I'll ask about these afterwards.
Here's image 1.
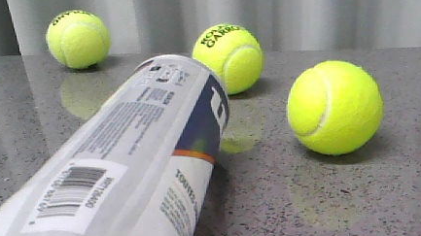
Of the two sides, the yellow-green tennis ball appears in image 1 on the left.
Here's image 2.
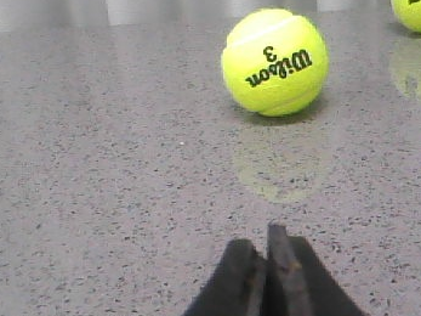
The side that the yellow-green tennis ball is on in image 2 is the right.
